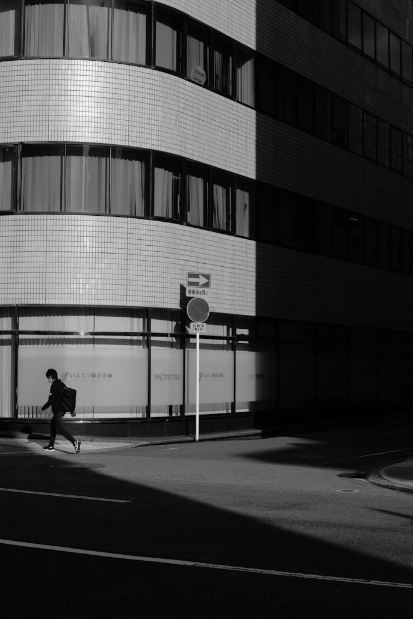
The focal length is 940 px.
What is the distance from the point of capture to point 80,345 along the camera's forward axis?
22.8 meters

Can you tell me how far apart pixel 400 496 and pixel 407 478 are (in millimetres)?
1515

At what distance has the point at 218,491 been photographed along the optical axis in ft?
41.8

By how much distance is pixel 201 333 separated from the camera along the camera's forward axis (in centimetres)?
2470

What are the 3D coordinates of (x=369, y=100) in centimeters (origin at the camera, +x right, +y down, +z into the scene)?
(597, -764, 3446)

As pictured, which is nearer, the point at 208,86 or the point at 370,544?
the point at 370,544

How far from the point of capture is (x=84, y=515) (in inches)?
405

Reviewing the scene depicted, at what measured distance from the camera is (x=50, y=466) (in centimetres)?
1650

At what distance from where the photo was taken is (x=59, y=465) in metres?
16.6

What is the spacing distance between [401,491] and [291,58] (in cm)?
1956

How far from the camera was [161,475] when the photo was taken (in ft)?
49.0

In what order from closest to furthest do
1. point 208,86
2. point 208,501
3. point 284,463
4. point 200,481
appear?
1. point 208,501
2. point 200,481
3. point 284,463
4. point 208,86

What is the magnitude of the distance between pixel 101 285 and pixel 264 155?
792cm

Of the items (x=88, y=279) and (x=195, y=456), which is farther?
(x=88, y=279)

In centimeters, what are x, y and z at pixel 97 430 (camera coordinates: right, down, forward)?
(-262, 292, 2270)

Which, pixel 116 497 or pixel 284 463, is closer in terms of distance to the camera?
pixel 116 497

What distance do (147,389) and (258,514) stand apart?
13.1 m

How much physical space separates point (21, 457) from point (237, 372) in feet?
30.8

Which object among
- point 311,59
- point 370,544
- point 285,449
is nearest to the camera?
point 370,544

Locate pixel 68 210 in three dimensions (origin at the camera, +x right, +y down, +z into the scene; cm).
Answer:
(-335, -241, 2301)

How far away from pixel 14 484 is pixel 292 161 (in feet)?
60.8

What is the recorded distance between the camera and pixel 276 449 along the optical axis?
20.3 meters

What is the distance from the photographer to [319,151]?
102 ft
